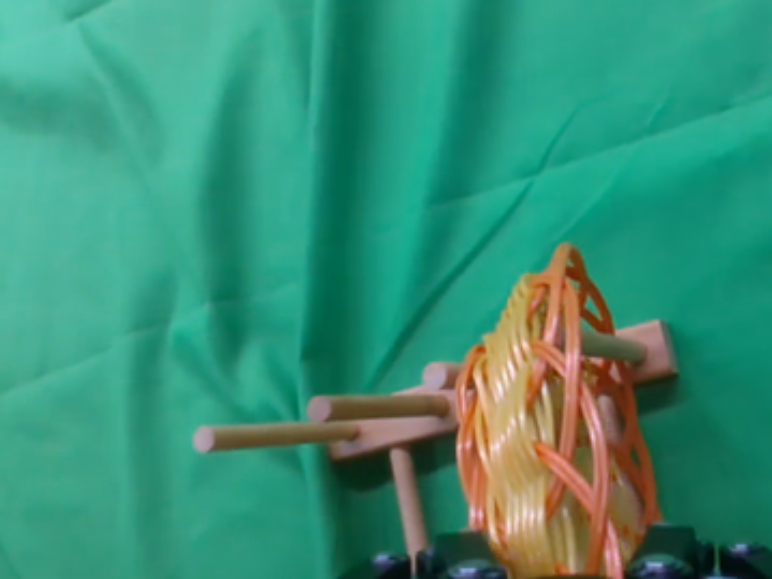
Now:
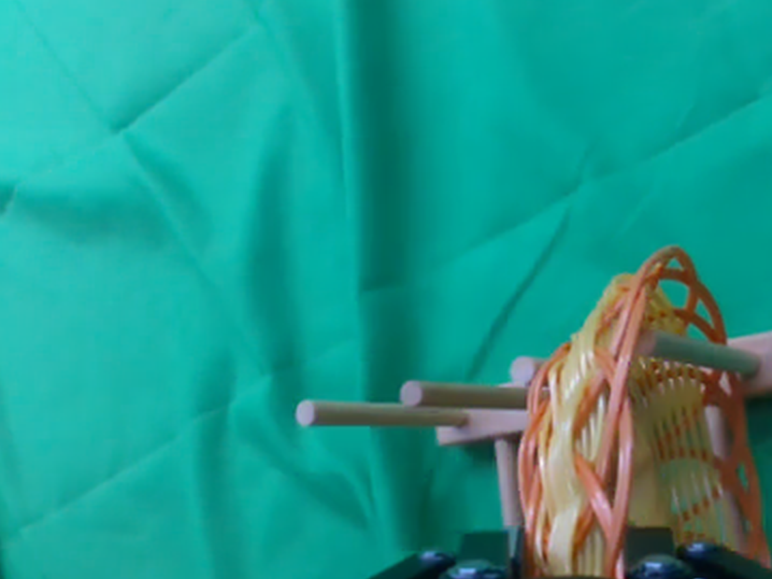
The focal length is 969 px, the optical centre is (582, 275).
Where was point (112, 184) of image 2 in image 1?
[60, 75]
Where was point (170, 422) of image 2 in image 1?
[100, 334]
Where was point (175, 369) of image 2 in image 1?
[110, 279]
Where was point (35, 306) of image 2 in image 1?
out of view
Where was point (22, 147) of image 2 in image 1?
out of view
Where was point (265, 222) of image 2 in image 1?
[223, 143]
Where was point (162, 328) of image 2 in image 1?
[100, 235]
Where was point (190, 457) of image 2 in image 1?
[118, 371]
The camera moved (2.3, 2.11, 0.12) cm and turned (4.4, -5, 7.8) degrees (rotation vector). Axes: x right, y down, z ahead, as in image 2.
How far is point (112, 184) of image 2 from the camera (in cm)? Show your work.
In image 1: (60, 75)
Lens distortion: small
With the camera's turn undone = (60, 75) rotated by (-4.4, 5, -7.8) degrees = (153, 221)
Parallax in x = 153 - 112 = 41 px
Pixels from centre = 153 - 582 = -429 px
Depth = (focal length × move right - pixels from centre × move ahead) / parallax = (969 × 2.3 - (-429) × 0.12) / 41 = (2228.7 - (-51.48)) / 41 = 2280.18 / 41 = 55.6 cm
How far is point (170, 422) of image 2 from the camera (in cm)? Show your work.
In image 1: (100, 334)
Lens distortion: small
With the camera's turn undone = (100, 334) rotated by (-4.4, 5, -7.8) degrees = (214, 463)
Parallax in x = 214 - 170 = 44 px
Pixels from centre = 214 - 582 = -368 px
Depth = (focal length × move right - pixels from centre × move ahead) / parallax = (969 × 2.3 - (-368) × 0.12) / 44 = (2228.7 - (-44.16)) / 44 = 2272.86 / 44 = 51.7 cm
